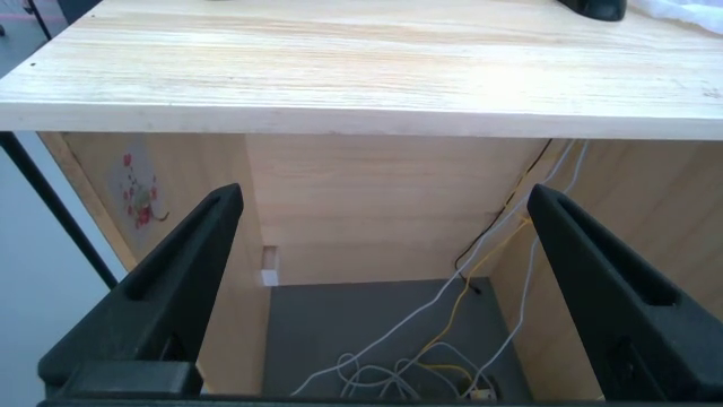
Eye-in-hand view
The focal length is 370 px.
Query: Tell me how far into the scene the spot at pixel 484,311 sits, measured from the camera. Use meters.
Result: I'd say 1.177 m.
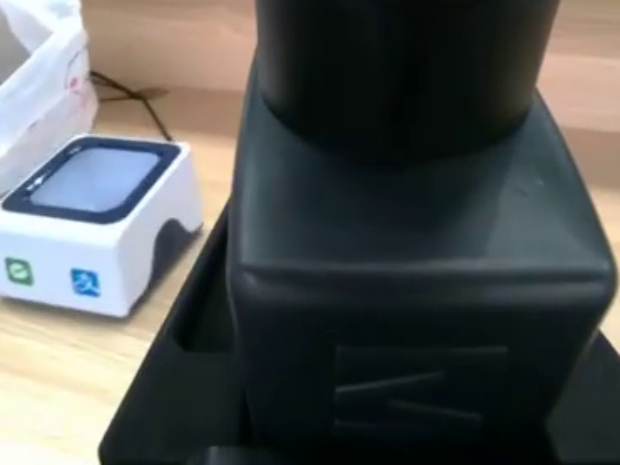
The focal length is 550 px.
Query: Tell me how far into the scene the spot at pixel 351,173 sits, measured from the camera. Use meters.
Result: I'd say 0.061 m.
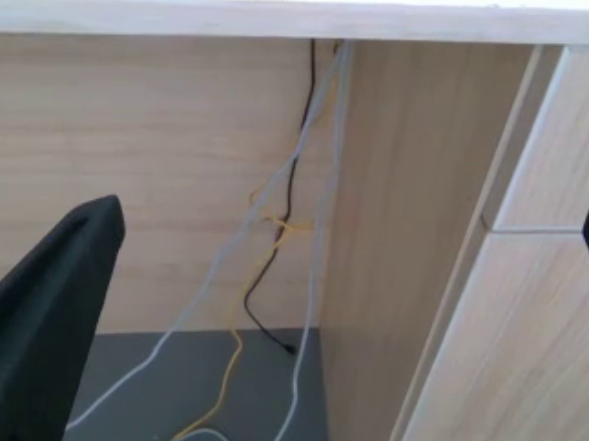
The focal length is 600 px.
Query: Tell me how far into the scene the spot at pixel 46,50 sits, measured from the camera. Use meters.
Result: I'd say 0.811 m.
